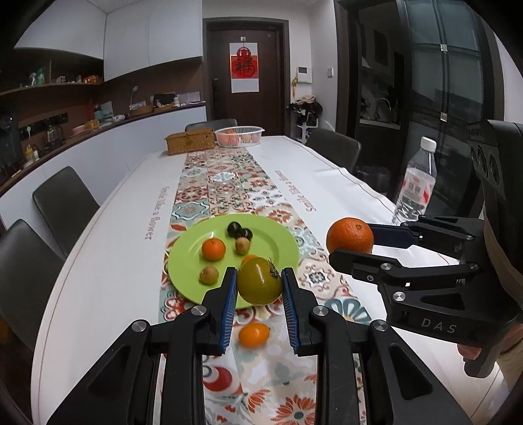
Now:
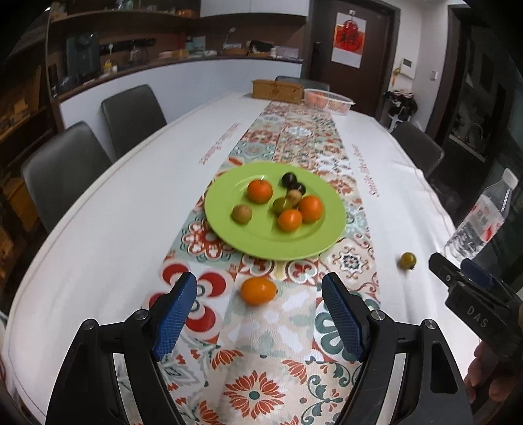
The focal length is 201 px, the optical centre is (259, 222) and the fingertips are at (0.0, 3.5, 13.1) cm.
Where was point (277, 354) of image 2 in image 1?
[296, 376]
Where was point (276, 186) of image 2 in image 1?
[225, 238]
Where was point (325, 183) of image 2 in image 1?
[266, 218]
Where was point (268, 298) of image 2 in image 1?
[265, 338]
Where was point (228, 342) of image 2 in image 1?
[252, 386]
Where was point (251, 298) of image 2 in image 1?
[252, 344]
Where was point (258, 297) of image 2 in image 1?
[257, 340]
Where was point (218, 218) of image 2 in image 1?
[189, 287]
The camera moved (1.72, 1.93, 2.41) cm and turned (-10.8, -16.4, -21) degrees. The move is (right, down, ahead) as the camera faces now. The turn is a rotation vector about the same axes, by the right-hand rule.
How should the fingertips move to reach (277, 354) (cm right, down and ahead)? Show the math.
In image 1: (296, 376)
Lens distortion: too large to triangulate
Depth ~ 17.2 cm
Right of the camera ~ 1.9 cm
Down from the camera ~ 13.5 cm
Offset = (right, down, depth) - fingertips = (1.9, 13.5, 17.2) - (0.0, 3.5, 13.1) = (1.9, 10.0, 4.1) cm
Would the fingertips close on that exact spot? no
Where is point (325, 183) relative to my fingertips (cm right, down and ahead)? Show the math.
In image 1: (266, 218)
Lens distortion: too large to triangulate
Depth ~ 34.4 cm
Right of the camera ~ 12.0 cm
Down from the camera ~ -6.9 cm
Offset = (right, down, depth) - fingertips = (12.0, -6.9, 34.4) - (0.0, 3.5, 13.1) = (12.0, -10.4, 21.3) cm
Would the fingertips close on that exact spot? no
